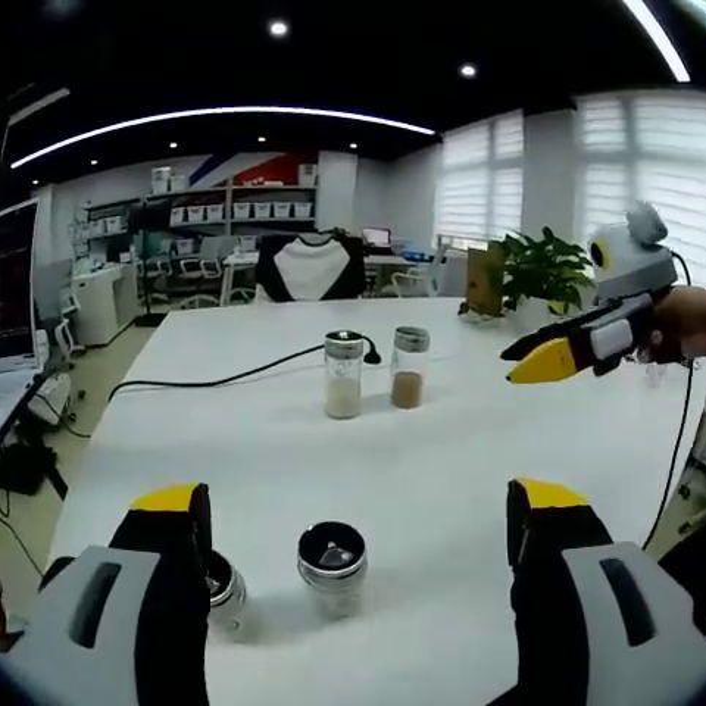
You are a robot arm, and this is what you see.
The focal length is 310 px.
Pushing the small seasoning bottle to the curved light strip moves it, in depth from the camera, farther
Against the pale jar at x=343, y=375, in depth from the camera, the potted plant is farther.
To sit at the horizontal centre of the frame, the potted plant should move left.
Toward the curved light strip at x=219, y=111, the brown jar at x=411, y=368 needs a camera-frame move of 1.746 m left, 2.840 m up and 2.072 m forward.
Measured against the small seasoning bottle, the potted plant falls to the right in the image.
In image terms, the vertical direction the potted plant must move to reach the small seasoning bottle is down.
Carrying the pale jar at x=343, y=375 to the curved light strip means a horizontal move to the left in the frame.
